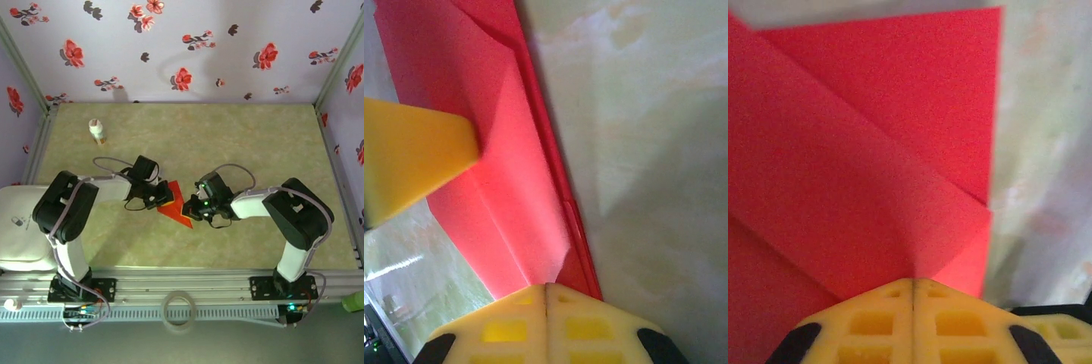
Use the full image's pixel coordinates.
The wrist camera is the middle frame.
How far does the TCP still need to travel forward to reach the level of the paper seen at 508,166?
1.5 centimetres.
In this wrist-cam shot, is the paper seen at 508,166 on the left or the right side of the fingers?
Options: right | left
left
